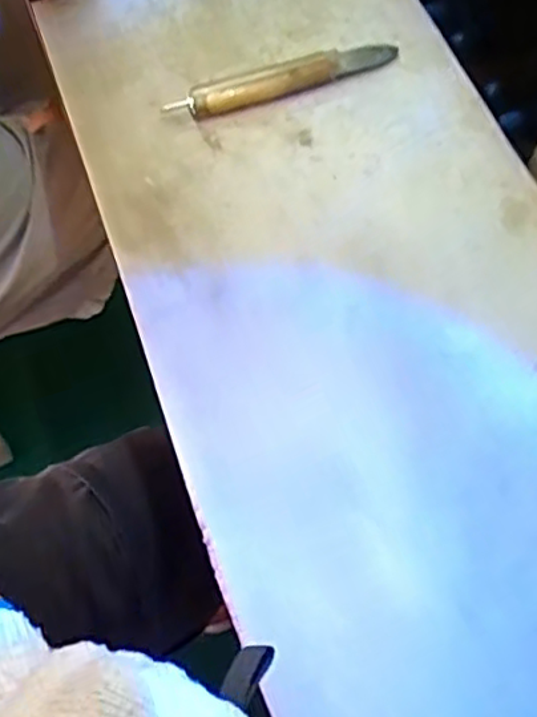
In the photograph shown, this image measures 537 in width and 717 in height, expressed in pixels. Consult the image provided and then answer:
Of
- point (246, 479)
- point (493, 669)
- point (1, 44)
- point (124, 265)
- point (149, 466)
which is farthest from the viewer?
point (1, 44)

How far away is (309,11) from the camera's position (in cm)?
61.7

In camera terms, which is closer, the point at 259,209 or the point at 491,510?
the point at 491,510

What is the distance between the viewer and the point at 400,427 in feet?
1.547

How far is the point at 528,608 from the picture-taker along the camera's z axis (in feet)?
1.400

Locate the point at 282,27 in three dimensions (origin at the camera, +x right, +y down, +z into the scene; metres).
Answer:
(0.011, -0.267, 0.612)

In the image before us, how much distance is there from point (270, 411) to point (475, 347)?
137 mm

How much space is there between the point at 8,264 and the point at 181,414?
0.366 m

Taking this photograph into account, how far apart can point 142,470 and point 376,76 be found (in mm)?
356

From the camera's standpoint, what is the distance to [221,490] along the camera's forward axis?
45.9 centimetres

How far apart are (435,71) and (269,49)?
5.20 inches

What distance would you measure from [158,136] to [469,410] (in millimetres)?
292

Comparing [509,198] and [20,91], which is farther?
[20,91]

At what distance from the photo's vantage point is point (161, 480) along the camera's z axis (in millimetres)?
607

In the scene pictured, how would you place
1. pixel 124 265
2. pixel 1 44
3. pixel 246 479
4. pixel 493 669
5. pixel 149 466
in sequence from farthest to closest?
1. pixel 1 44
2. pixel 149 466
3. pixel 124 265
4. pixel 246 479
5. pixel 493 669

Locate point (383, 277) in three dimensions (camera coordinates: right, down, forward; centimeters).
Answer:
(7.7, -5.4, 51.1)

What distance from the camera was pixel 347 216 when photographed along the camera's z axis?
535 mm

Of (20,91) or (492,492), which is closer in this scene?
(492,492)

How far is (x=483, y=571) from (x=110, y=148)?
367mm

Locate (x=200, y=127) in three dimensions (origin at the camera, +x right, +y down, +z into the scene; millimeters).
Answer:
(-50, -171, 567)

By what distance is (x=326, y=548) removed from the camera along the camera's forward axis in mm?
447

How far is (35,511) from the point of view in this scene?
1.899ft

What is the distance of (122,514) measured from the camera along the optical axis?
597mm
